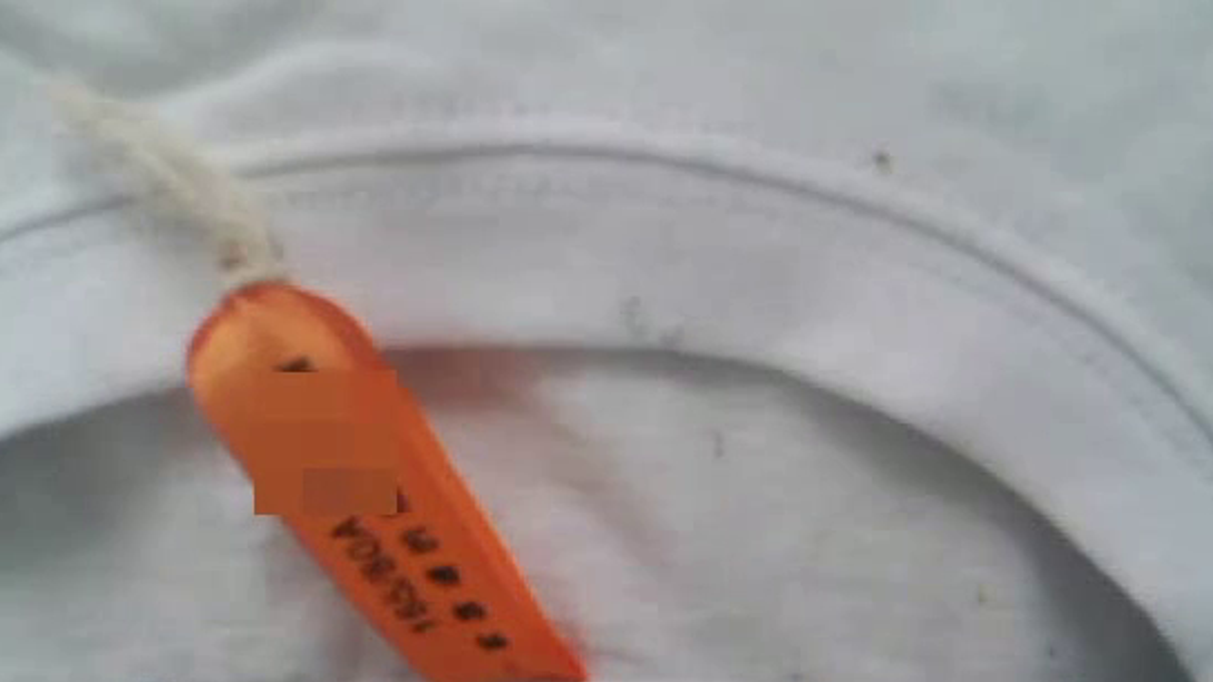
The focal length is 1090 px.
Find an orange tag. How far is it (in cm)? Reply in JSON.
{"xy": [333, 440], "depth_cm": 10.1}
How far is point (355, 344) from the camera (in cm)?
10.2
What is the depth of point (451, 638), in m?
0.114
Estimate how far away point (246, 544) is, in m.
0.121
